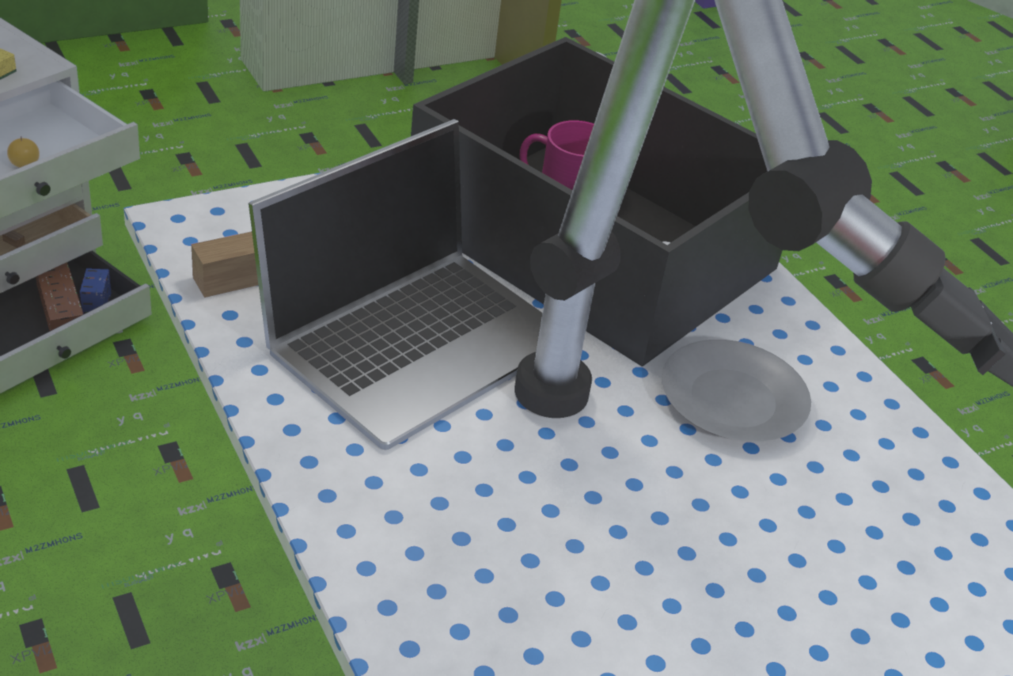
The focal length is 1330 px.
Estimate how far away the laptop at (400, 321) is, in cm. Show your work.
Actual size ≈ 30.4 cm
Endpoints: (333, 168), (442, 417)
Size in the image = √((442 - 333)² + (417 - 168)²) = 272 px
Distance from the camera = focal length × actual size / size in the image = 1330 × 30.4 / 272 = 148.6 cm
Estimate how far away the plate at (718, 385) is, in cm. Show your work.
Actual size ≈ 17.4 cm
Endpoints: (663, 372), (810, 408)
Size in the image = √((810 - 663)² + (408 - 372)²) = 151 px
Distance from the camera = focal length × actual size / size in the image = 1330 × 17.4 / 151 = 153.3 cm
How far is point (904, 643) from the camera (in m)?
1.31
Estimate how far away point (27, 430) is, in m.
2.69
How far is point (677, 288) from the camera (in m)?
1.55
